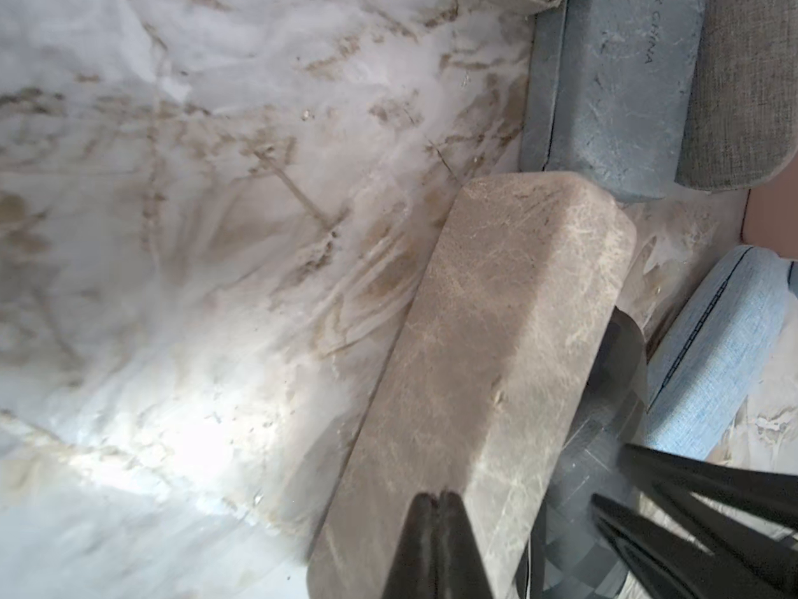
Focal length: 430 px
Fingertips to the blue case located at (615, 44), what's the distance? No need to be exact. Spell it out. Sixteen centimetres
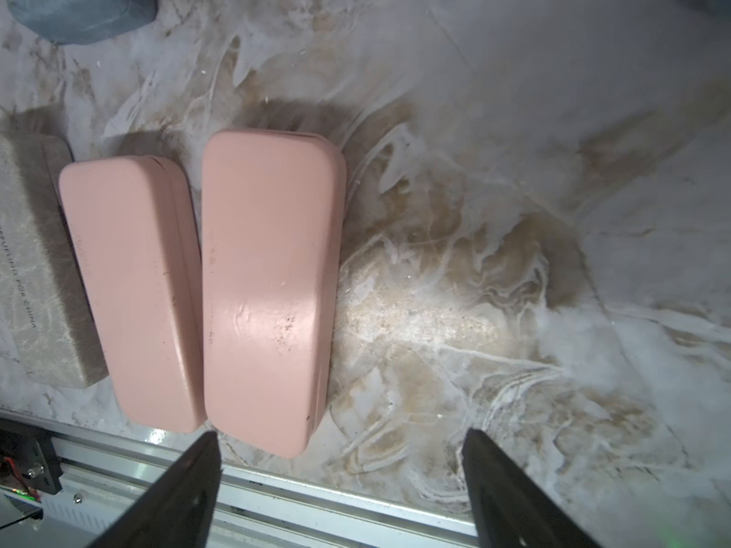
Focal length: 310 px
Fingertips to the pink case located at (126, 200), what's the distance? No need to be exact. Spell it out. Sixteen centimetres
